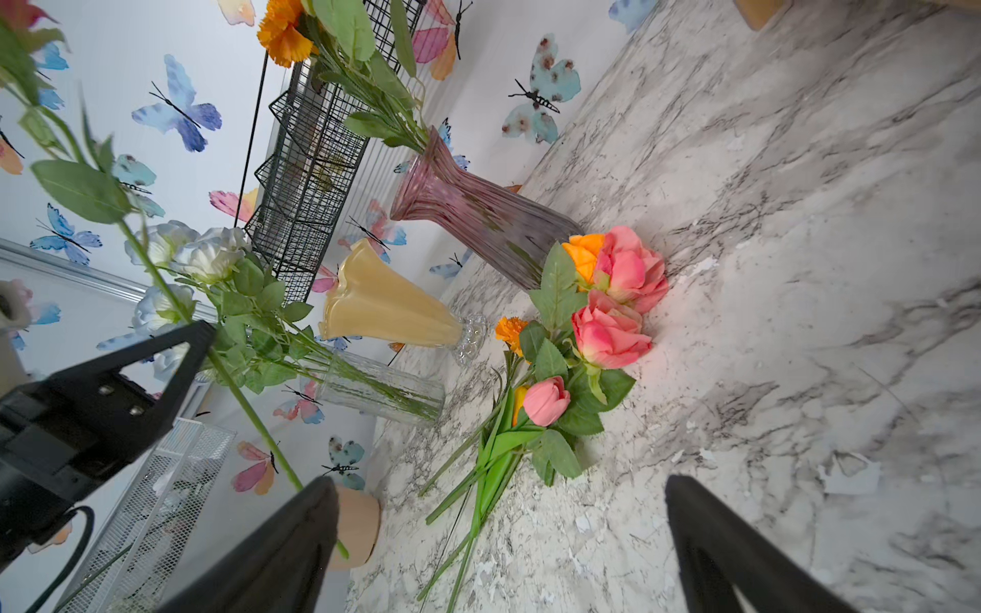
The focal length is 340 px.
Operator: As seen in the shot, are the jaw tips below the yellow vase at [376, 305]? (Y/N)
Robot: Y.
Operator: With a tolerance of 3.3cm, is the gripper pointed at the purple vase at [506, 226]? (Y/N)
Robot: Y.
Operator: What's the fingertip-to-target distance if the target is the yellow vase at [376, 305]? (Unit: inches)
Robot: Around 15.7in.
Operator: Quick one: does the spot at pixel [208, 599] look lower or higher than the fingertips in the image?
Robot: Lower.
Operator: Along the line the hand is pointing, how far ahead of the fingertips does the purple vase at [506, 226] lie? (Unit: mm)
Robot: Around 305mm.
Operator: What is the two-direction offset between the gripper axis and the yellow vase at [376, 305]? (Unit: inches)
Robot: Left by 6.3in, then down by 4.7in.
